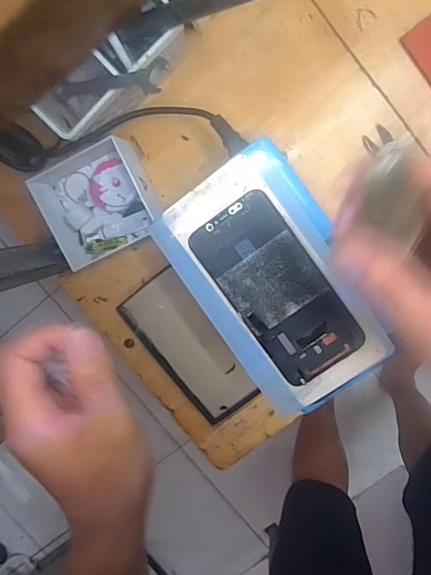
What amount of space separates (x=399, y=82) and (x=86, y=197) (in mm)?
353

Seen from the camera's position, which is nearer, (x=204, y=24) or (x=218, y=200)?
(x=218, y=200)

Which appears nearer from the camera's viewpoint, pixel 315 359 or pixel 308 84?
pixel 315 359

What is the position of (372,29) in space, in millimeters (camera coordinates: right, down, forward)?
(157, -258, 386)

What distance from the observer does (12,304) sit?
1465 mm

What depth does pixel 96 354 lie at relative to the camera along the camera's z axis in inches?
9.84

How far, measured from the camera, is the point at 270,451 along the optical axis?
4.228ft

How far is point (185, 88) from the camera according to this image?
0.43 metres

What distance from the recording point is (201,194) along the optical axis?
1.038 ft

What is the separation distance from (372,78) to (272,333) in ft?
0.93

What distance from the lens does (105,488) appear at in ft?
0.80

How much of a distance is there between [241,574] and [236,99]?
1.36m

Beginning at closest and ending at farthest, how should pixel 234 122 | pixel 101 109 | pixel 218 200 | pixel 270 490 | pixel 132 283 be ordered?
pixel 218 200
pixel 101 109
pixel 234 122
pixel 132 283
pixel 270 490

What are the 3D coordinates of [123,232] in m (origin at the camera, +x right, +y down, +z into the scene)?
(-0.098, -0.061, 0.463)

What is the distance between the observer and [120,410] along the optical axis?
25.0 cm

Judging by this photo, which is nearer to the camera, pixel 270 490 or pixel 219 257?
pixel 219 257

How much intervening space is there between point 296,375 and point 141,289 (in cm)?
22.2

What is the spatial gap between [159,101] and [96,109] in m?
0.09

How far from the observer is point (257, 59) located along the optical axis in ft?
1.34

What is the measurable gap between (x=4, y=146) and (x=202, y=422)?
1.202 feet

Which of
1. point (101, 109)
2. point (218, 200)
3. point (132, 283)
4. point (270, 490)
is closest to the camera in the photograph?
point (218, 200)

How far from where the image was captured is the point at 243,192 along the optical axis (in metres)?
0.31

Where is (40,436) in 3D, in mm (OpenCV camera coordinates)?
(-93, 79, 241)
